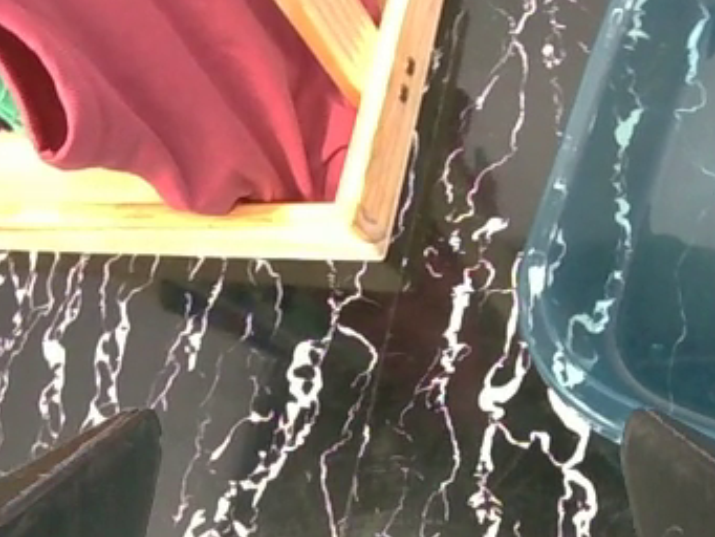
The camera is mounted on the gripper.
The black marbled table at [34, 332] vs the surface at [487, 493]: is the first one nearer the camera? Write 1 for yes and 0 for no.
0
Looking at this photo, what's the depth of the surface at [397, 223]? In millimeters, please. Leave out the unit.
547
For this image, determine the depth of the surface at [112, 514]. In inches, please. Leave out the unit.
4.9
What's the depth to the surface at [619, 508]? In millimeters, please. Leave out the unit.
416
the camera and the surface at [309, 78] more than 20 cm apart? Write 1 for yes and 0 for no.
1
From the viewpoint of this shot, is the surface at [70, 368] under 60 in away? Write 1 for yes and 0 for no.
1
